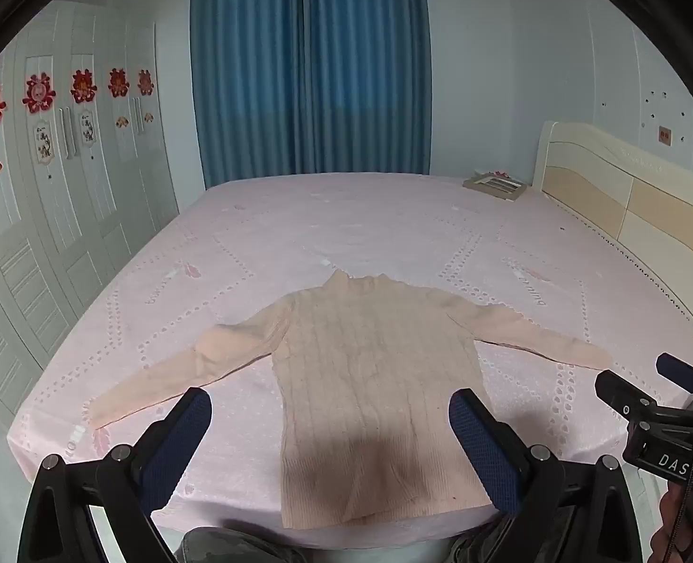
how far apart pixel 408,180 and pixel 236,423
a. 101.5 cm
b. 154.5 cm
b.
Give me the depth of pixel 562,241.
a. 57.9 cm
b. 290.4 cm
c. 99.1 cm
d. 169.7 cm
c.
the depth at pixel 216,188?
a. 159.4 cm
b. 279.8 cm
a.
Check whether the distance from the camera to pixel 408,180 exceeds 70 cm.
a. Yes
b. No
a.
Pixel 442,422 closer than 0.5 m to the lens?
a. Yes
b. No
a.
